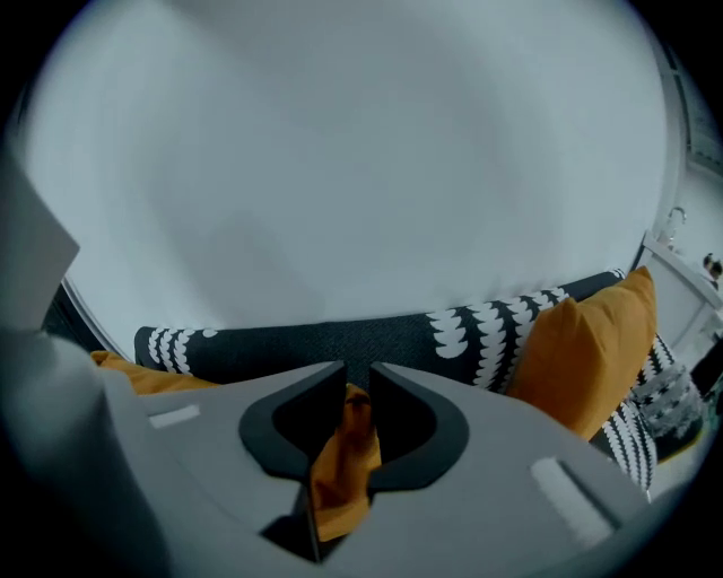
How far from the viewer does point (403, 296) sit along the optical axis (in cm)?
25.5

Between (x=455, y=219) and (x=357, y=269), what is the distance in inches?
5.58

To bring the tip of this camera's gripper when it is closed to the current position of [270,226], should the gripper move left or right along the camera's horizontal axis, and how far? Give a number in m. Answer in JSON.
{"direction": "left", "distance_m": 0.103}

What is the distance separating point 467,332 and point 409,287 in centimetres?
13.2

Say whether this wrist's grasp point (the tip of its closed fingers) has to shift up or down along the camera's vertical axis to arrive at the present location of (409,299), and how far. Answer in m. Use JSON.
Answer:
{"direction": "up", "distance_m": 0.032}

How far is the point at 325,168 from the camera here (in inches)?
6.13

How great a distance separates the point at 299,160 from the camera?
0.488 ft

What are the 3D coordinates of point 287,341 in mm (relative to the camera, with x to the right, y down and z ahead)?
(-124, 92, 265)

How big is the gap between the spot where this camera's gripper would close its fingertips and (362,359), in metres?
0.169

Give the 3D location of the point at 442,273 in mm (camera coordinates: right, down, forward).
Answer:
(116, -18, 234)

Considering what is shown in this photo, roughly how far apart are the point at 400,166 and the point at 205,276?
318mm

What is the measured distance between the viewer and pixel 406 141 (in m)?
0.142

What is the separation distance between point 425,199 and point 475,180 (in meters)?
0.069

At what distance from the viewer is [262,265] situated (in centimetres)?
21.5

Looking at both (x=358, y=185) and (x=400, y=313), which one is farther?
(x=400, y=313)

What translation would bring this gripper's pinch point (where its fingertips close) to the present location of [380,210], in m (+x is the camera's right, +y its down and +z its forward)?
(0.028, -0.139, 0.077)

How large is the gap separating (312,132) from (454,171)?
0.158 m

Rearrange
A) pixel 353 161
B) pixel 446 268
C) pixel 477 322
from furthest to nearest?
1. pixel 477 322
2. pixel 446 268
3. pixel 353 161

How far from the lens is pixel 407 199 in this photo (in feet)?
0.580

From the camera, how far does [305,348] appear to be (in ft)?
0.862

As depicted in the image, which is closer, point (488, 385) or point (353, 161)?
point (353, 161)

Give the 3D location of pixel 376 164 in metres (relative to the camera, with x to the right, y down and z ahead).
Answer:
(0.015, -0.127, 0.155)

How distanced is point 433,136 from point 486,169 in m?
0.077

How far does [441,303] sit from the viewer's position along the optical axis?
266mm

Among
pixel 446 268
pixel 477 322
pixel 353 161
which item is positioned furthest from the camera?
pixel 477 322

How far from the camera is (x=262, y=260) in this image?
0.690ft

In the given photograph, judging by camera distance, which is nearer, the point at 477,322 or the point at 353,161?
the point at 353,161
